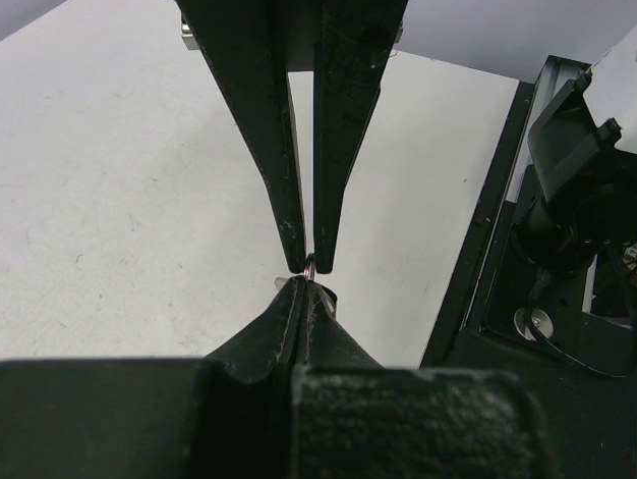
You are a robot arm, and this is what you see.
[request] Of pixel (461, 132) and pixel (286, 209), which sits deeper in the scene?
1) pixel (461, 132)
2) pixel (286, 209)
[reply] 1
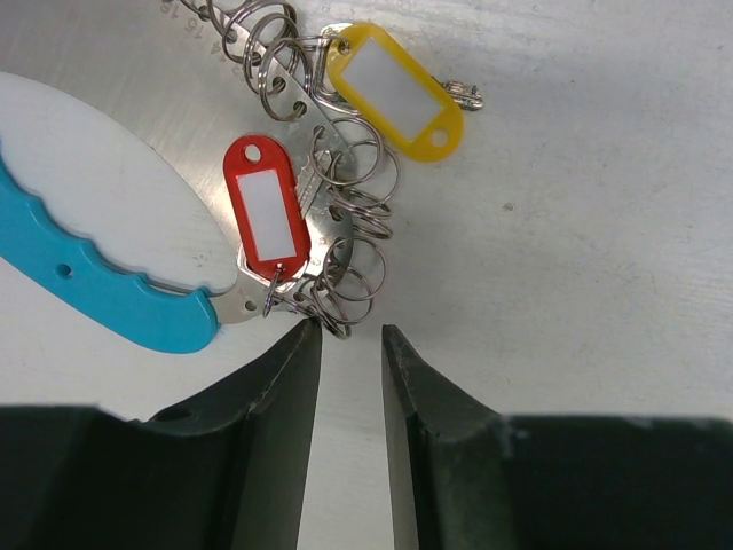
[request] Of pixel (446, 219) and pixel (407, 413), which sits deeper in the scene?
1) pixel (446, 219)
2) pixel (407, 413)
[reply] 1
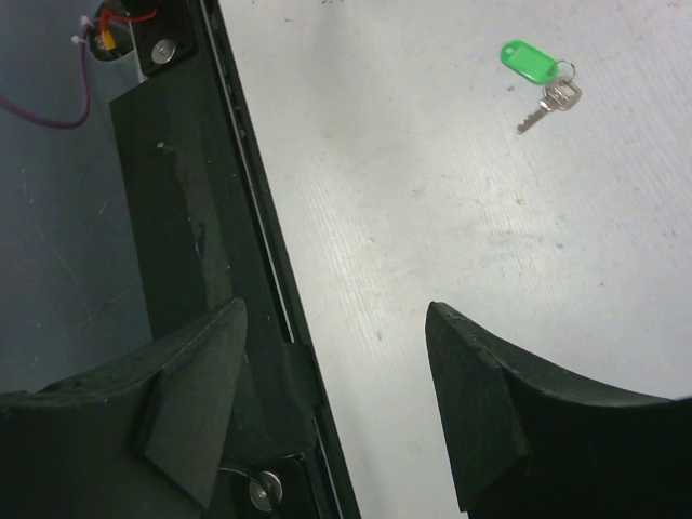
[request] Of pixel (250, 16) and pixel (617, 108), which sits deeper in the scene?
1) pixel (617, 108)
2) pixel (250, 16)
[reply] 2
